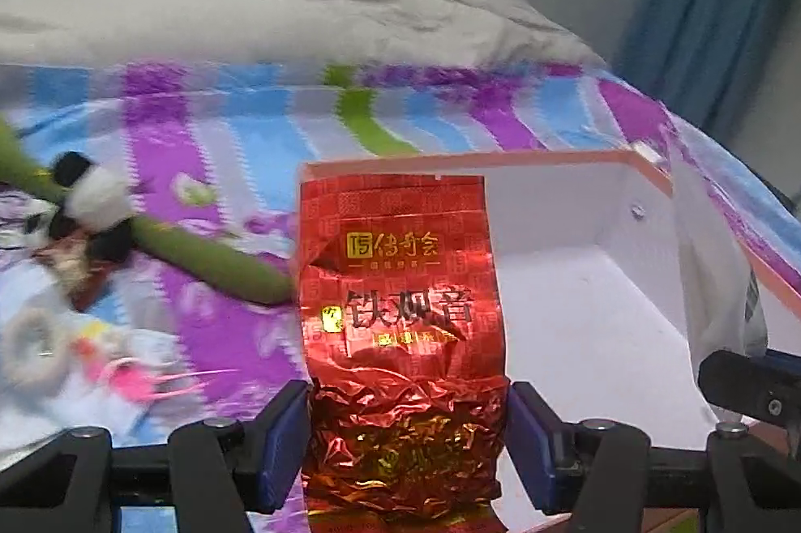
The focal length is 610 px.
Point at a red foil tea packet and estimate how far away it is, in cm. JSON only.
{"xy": [404, 347], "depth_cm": 15.3}
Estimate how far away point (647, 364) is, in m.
0.506
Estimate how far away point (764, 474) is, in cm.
8.1
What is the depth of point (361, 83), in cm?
78.3
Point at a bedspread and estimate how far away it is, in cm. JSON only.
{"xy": [211, 146], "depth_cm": 62.8}
